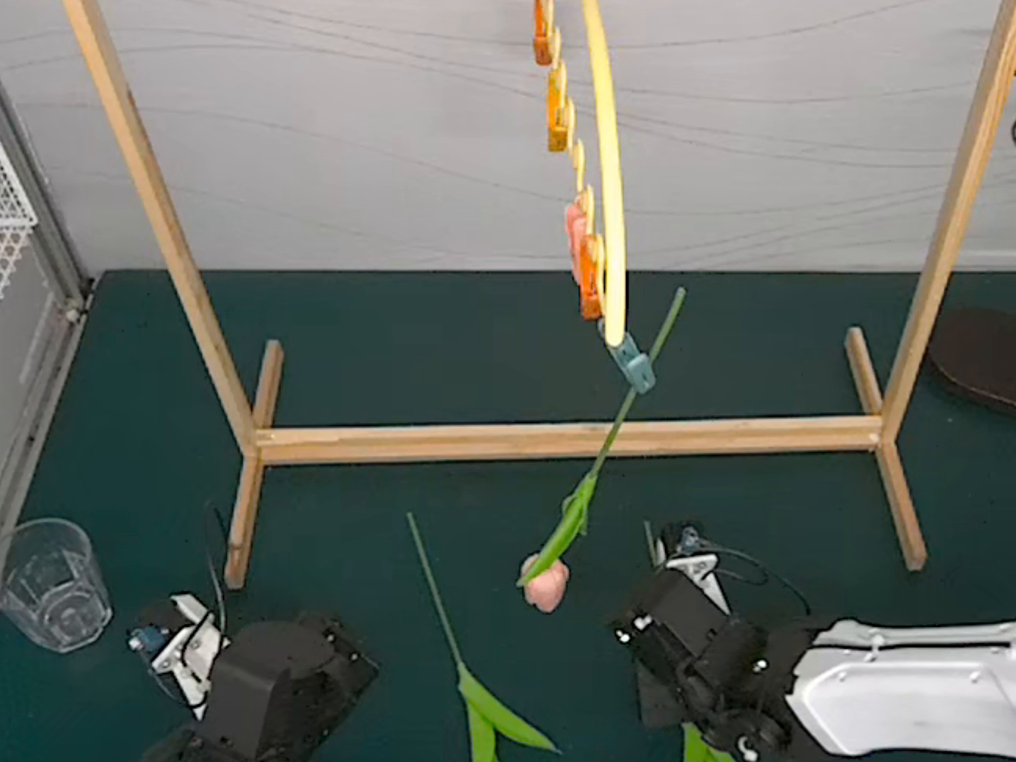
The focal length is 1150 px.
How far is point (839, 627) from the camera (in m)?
0.680
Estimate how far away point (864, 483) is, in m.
1.093
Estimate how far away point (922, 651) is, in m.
0.604
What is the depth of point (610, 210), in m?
0.673
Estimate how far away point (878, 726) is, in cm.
62.5
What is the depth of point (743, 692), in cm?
68.9
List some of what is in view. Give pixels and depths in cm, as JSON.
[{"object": "wooden clothes rack", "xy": [875, 436], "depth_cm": 108.1}, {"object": "clear drinking glass", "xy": [54, 588], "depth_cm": 98.8}, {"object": "brown metal mug tree", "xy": [988, 358], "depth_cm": 114.5}]
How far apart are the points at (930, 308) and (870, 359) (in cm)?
21.1
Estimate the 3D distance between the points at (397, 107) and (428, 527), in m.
0.406
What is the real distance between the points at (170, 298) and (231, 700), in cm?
37.5
